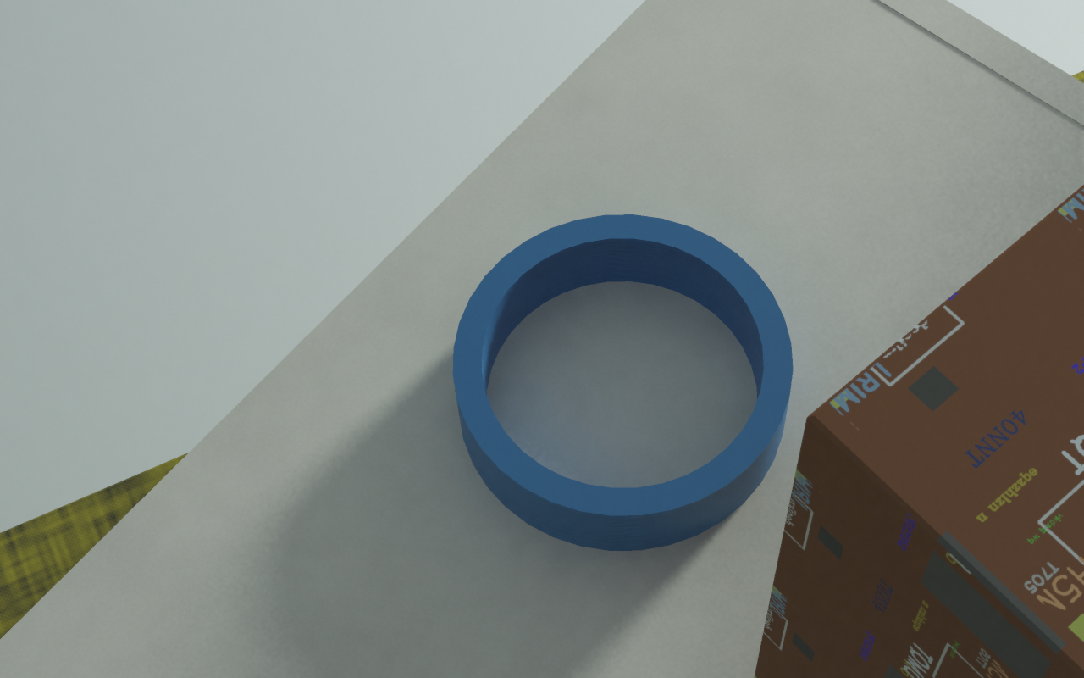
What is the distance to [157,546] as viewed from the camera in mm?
533

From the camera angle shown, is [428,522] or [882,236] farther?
[882,236]

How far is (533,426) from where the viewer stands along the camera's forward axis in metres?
0.547

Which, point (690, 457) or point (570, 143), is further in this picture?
point (570, 143)

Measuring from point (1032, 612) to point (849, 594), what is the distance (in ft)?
0.185

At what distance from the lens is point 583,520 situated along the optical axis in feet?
1.685

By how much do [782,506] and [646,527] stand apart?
4.2cm

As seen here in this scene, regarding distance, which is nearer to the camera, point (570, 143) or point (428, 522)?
point (428, 522)

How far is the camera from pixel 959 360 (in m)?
0.322

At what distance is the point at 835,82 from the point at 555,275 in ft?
0.371

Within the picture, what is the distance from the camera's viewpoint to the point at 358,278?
1.780 m

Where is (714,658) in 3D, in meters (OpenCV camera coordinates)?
(0.045, 0.084, 0.513)

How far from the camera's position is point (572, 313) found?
563mm

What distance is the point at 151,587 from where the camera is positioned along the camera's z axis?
52.7 centimetres

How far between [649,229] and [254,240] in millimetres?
1290

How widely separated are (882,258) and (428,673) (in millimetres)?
178

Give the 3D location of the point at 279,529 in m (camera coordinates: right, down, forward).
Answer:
(-0.072, 0.052, 0.534)

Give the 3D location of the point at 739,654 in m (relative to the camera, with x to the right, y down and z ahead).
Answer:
(0.052, 0.083, 0.514)

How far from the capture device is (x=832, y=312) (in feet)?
1.841

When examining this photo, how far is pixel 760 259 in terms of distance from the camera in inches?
22.45

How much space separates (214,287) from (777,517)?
1.302 metres
